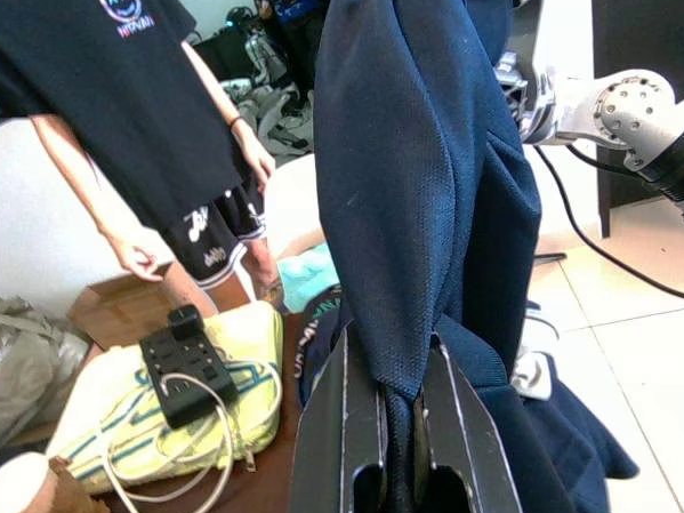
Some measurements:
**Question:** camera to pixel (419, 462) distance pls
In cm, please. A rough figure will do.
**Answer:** 7

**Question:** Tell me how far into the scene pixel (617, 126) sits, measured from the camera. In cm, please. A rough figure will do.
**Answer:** 34

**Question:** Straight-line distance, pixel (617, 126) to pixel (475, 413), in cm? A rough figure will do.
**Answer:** 35

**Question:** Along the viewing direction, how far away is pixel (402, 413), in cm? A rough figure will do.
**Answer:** 8

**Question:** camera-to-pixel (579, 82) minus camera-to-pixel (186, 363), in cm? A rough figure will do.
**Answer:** -30

